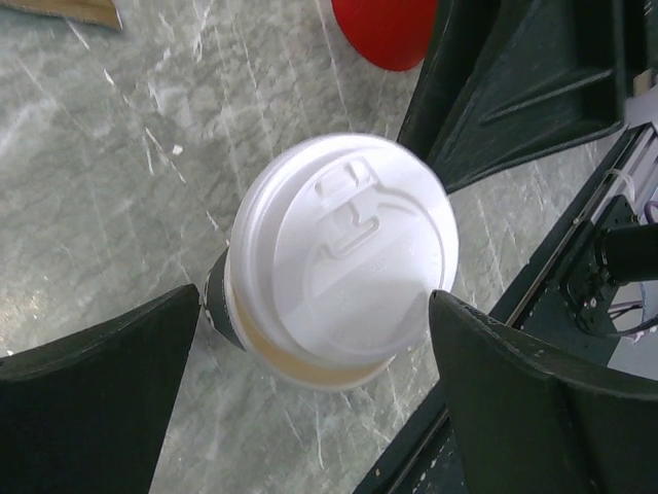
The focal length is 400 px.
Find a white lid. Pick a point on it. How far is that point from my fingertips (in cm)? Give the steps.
Where the fingertips would meet: at (311, 297), depth ≈ 14.9 cm
White lid: at (343, 237), depth ≈ 13.2 cm
Ahead = object depth - fingertip depth = 13.2 - 14.9 = -1.7 cm
Right of the fingertips ≈ 1.1 cm
Down from the fingertips ≈ -2.2 cm
Distance = √(ahead² + right² + down²) = √((-1.7)² + 1.1² + (-2.2)²) = 3.0 cm
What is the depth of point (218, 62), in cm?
27.9
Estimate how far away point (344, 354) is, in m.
0.134
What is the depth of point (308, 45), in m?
0.320
